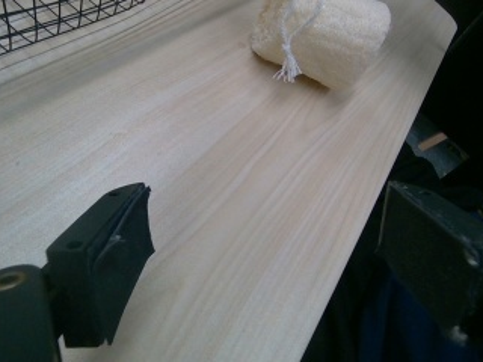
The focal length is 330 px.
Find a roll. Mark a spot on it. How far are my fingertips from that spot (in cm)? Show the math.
Where the fingertips would meet: pixel (261, 202), depth ~ 11.4 cm
Roll: pixel (325, 35), depth ~ 21.6 cm
Ahead = object depth - fingertip depth = 21.6 - 11.4 = 10.2 cm
Right of the fingertips ~ 5.1 cm
Down from the fingertips ~ -10.4 cm
Total distance = sqrt(ahead**2 + right**2 + down**2) = sqrt(10.2**2 + 5.1**2 + (-10.4)**2) = 15.4 cm
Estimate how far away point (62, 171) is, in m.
0.153
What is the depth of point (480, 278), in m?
0.063
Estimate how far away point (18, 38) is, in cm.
17.4
